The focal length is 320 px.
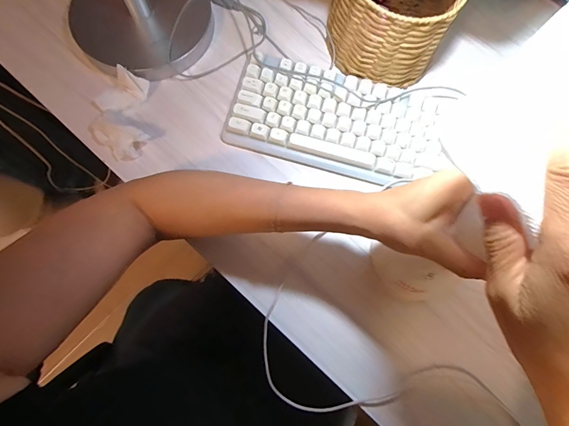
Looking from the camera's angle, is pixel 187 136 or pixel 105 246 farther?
pixel 187 136

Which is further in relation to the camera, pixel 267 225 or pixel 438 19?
pixel 438 19

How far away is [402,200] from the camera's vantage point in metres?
0.247

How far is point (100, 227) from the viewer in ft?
0.895

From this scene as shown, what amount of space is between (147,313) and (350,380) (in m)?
0.442

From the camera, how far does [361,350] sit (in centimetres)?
34.9

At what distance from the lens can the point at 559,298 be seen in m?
0.136

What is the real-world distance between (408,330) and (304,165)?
22.9cm

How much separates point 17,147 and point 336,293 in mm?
823

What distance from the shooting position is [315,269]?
0.370 meters

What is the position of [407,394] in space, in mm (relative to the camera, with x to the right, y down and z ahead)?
(133, 196, 344)

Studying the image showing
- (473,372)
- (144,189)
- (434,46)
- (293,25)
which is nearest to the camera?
(144,189)

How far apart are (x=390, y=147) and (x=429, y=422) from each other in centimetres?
30.9

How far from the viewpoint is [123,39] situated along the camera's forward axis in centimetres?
56.2

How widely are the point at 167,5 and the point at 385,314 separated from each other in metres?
0.478

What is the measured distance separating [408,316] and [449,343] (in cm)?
5.0

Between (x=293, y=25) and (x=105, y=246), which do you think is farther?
(x=293, y=25)

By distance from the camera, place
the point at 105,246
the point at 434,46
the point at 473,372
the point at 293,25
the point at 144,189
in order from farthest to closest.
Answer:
the point at 293,25, the point at 434,46, the point at 473,372, the point at 144,189, the point at 105,246

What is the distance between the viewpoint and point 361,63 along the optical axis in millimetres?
401

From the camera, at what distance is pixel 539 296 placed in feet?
0.465

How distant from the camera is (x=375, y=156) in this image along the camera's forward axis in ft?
1.261

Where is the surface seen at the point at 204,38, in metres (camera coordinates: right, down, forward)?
(-0.105, -0.230, 0.426)

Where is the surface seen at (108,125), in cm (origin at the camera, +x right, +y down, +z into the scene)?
(-20.5, -10.3, 38.1)
